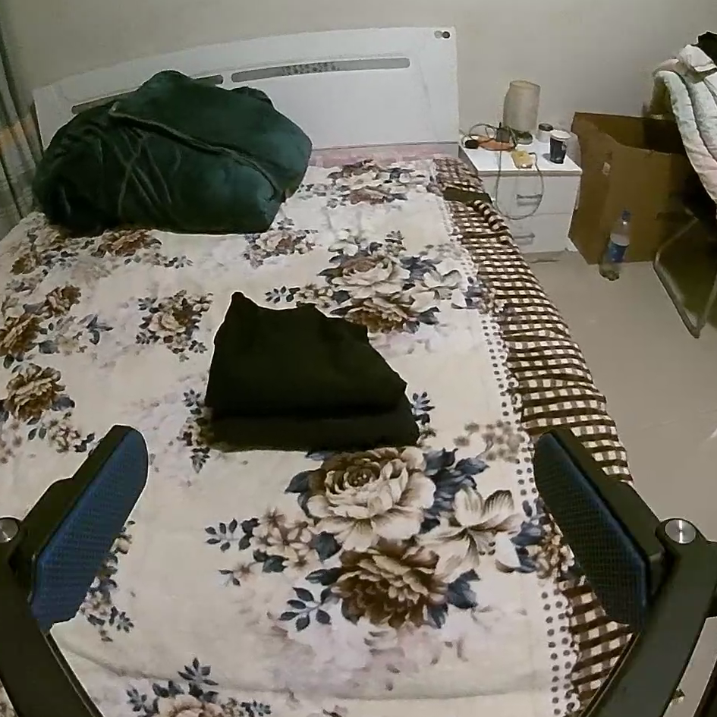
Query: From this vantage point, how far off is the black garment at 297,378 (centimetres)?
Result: I'd say 68.0 centimetres.
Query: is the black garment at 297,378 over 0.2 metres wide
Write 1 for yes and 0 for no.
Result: 1
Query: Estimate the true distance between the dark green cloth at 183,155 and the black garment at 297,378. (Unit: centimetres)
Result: About 86.4 centimetres apart.
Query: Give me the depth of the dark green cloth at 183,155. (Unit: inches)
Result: Looks like 48.9 inches.
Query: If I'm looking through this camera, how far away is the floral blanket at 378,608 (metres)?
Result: It's 0.497 metres away.
